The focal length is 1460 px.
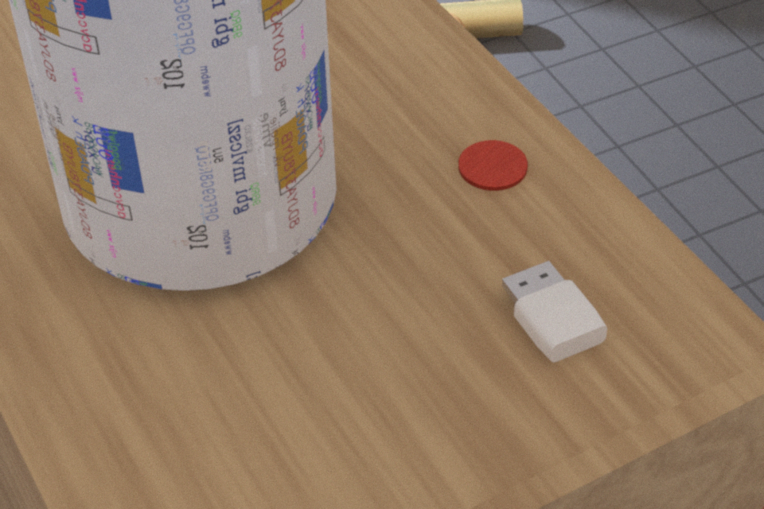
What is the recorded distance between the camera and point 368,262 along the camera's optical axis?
0.391 meters

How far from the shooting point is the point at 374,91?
44.1 centimetres

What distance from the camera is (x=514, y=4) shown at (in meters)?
1.080

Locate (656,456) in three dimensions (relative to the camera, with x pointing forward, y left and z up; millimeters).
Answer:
(349, -66, -48)

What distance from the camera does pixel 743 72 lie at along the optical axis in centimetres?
106.1

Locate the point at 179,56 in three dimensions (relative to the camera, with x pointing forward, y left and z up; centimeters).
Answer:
(32.4, 4.5, 4.4)

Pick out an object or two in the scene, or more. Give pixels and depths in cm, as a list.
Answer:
- coin (493, 165): 41.4 cm

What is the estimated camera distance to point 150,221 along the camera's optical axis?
360 mm

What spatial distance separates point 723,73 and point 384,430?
77.1cm

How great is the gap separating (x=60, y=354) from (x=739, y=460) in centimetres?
17.5

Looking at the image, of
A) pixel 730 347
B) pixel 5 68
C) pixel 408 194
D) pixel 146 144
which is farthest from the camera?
pixel 5 68

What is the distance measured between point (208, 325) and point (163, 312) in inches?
0.52

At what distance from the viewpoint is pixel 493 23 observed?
1.078 meters

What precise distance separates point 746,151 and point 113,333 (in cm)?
70.9

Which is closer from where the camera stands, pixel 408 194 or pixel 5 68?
pixel 408 194

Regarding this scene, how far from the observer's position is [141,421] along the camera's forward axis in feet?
1.165

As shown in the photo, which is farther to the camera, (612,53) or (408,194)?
(612,53)

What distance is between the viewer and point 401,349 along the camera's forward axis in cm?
37.0
